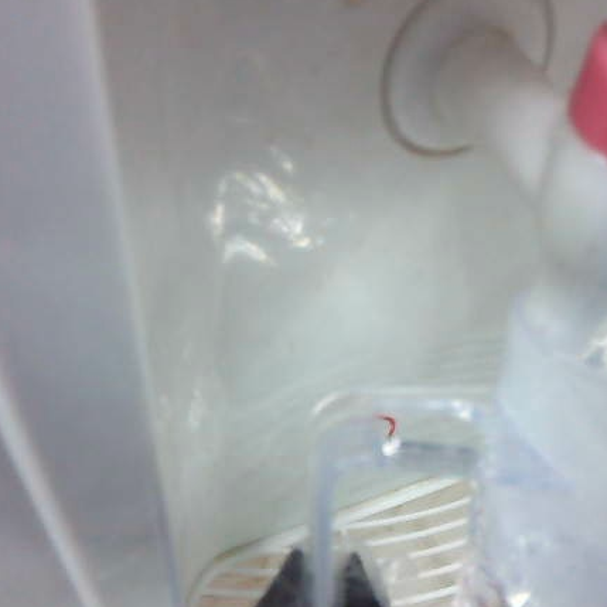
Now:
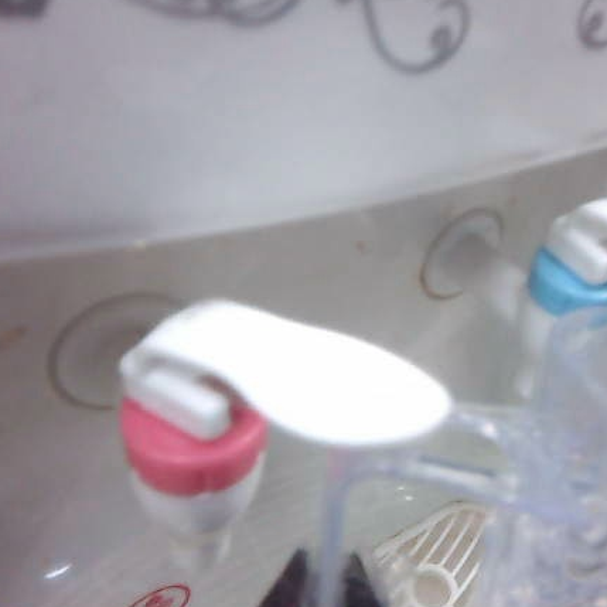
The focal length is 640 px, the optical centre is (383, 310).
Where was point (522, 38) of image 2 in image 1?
out of view
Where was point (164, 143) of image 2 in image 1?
out of view
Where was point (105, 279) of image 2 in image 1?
out of view
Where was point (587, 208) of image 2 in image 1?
out of view
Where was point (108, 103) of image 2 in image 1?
out of view
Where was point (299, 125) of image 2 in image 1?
out of view
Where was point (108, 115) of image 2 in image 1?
out of view
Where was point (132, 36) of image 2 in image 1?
out of view
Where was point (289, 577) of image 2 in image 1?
on the gripper
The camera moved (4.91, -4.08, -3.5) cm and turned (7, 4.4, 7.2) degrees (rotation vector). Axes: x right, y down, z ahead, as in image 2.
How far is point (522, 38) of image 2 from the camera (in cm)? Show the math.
Same point in image 1: out of view, so can't triangulate
Depth ≈ 10.4 cm
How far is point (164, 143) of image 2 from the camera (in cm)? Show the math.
Same point in image 1: out of view, so can't triangulate
Depth ≈ 8.0 cm
